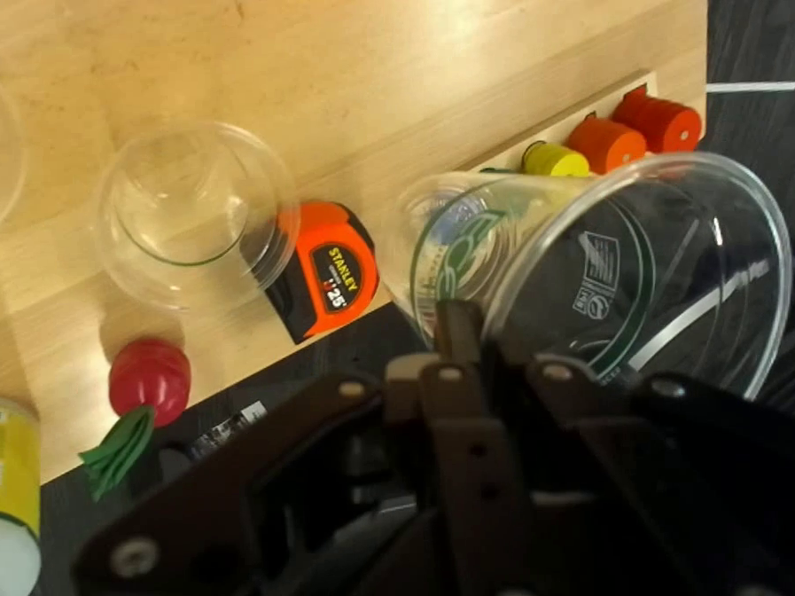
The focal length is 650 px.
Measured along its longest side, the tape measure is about 4 in.
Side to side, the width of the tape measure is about 2 in.
